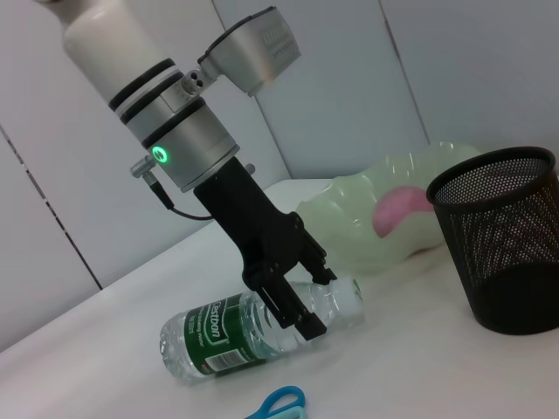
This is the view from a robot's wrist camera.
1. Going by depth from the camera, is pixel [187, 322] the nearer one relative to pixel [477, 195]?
No.
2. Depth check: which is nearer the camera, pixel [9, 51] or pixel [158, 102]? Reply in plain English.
Depth-wise, of pixel [9, 51] and pixel [158, 102], the nearer is pixel [158, 102].
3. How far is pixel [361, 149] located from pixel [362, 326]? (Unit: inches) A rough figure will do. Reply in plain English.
As the crow flies, pixel [361, 149] to pixel [362, 326] is 16 in.
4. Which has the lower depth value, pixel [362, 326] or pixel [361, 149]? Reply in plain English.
Pixel [362, 326] and pixel [361, 149] differ in depth, and the closer of them is pixel [362, 326].
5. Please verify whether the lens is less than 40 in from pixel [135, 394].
Yes.
